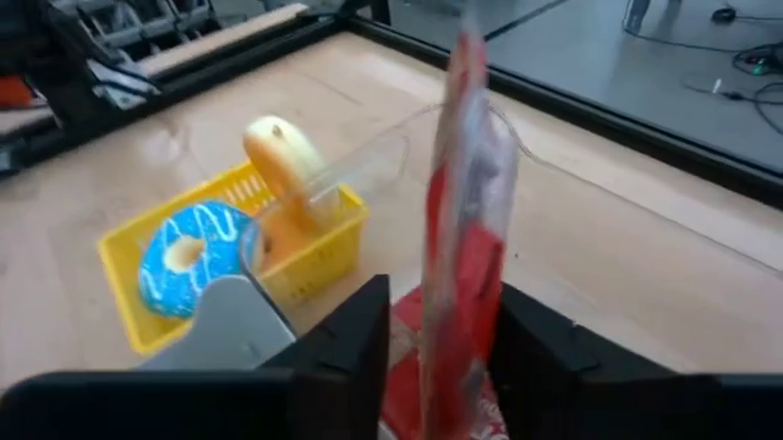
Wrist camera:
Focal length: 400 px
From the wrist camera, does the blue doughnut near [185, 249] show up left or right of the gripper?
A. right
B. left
B

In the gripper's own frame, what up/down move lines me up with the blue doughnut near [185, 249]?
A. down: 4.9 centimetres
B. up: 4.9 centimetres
A

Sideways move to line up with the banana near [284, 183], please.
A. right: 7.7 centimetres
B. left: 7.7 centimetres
B

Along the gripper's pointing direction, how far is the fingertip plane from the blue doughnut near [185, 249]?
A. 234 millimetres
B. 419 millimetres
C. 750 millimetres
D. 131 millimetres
D

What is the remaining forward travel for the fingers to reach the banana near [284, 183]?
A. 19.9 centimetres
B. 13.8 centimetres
B

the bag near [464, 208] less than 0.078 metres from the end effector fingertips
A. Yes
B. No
A

